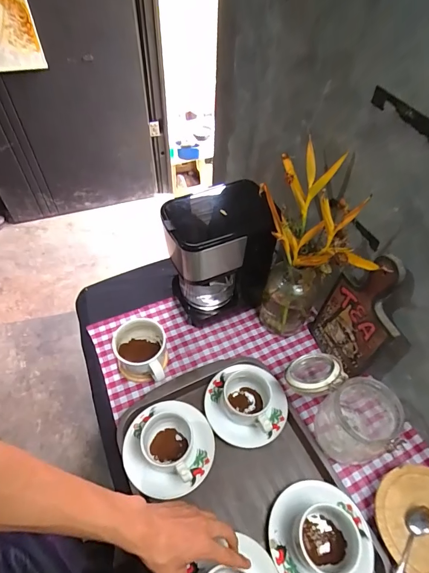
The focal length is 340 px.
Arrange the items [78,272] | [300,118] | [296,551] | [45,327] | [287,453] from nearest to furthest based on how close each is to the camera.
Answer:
[296,551], [287,453], [300,118], [45,327], [78,272]

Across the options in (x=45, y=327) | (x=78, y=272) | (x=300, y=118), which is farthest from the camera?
(x=78, y=272)

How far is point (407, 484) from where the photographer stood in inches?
20.64

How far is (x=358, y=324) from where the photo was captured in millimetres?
572

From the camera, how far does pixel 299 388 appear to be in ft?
1.850

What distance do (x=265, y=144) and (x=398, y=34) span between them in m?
0.403

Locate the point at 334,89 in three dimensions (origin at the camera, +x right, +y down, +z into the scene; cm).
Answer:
(18.8, -30.7, 52.7)

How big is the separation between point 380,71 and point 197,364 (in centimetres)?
55.7

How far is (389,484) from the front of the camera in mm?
520

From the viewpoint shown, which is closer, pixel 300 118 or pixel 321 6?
pixel 321 6

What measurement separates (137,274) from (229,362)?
1.021 ft

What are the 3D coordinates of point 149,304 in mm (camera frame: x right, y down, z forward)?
(-147, 41, 759)

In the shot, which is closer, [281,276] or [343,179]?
[343,179]

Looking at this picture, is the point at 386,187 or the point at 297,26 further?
the point at 297,26

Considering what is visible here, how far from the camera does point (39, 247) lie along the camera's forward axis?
5.431 ft

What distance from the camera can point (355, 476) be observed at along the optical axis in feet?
1.842

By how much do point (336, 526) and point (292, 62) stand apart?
2.442 ft

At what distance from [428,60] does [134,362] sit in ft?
1.940

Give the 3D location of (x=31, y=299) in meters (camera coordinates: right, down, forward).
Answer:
(-0.849, 0.060, 1.565)

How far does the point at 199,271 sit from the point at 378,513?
18.15 inches

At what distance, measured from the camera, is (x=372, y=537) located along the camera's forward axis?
19.78 inches

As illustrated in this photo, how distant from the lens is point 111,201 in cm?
187.2

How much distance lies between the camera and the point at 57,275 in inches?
62.85
